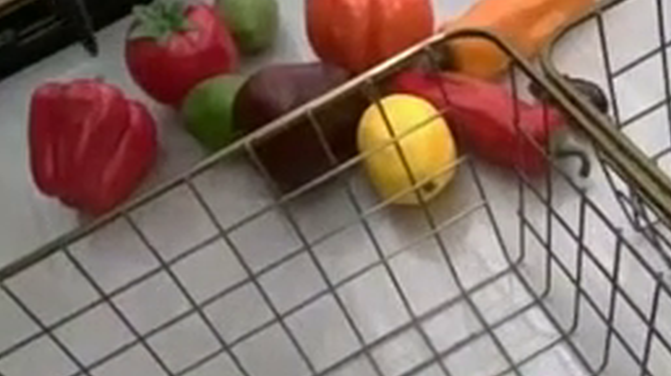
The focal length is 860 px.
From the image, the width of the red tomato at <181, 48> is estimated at 6.4 cm.
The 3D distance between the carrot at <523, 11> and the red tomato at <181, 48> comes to 21.3 cm.
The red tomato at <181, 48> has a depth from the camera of 53.4 cm.
